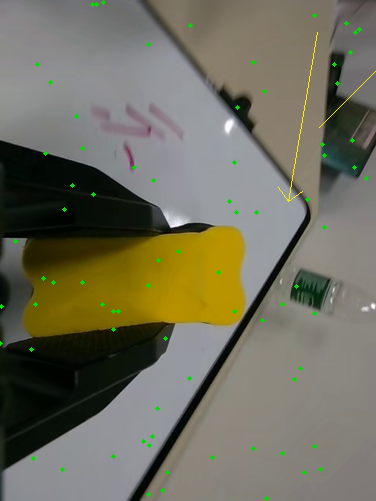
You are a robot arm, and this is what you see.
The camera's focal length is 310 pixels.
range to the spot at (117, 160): 150mm
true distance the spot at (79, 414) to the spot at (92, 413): 3mm
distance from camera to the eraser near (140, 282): 89mm
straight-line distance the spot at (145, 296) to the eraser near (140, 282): 4mm
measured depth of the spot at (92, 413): 67mm
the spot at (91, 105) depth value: 148mm
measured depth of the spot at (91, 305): 84mm
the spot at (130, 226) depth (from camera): 77mm
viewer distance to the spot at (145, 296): 89mm
